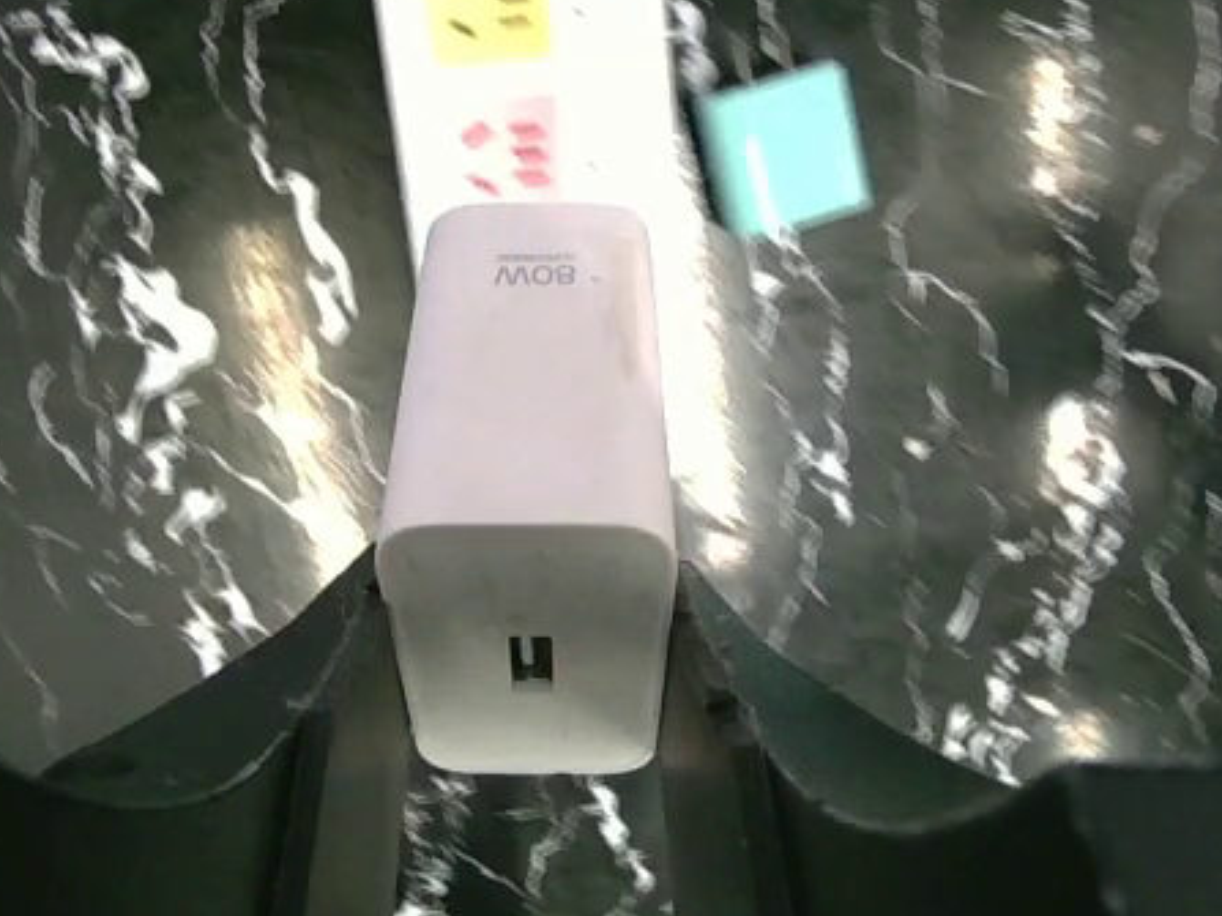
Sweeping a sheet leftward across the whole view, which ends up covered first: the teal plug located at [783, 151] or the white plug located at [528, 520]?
The teal plug
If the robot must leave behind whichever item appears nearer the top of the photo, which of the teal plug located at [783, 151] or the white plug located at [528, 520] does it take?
The white plug
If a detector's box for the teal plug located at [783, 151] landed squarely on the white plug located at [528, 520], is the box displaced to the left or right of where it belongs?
Left
